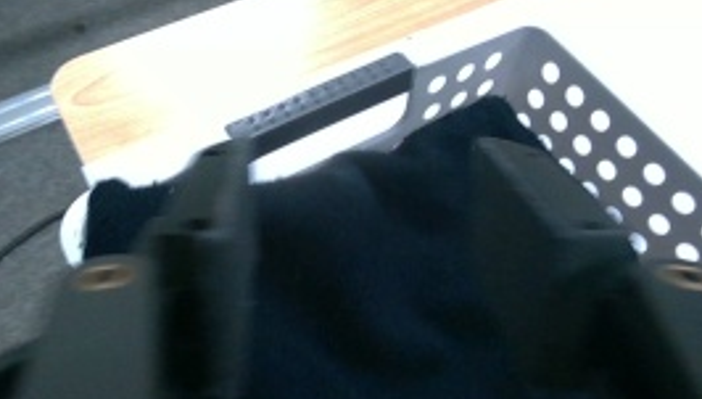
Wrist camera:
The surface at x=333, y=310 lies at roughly 0.225 metres from the camera.
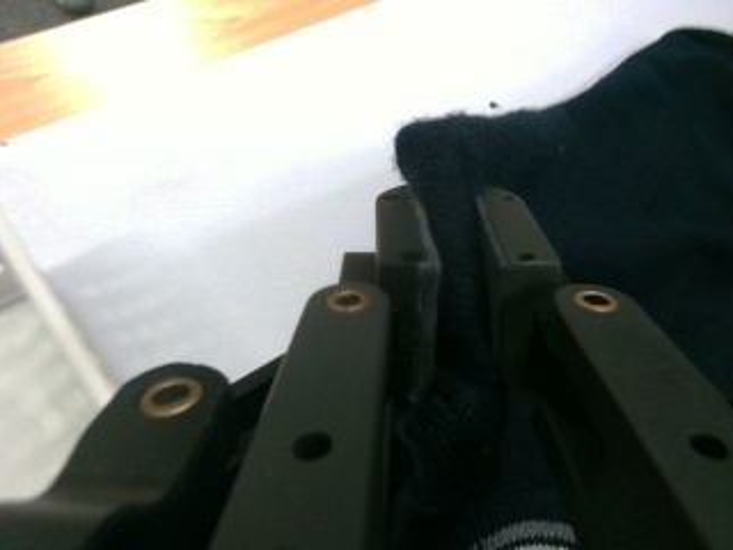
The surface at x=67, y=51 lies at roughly 0.350 metres from the camera.
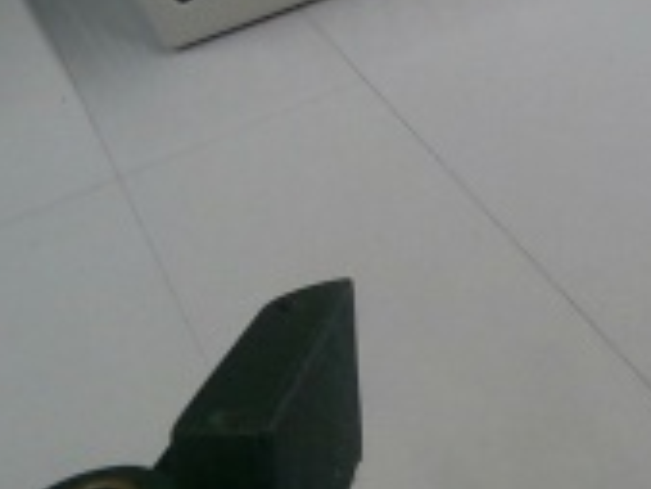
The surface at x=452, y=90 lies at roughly 0.301 metres from the camera.
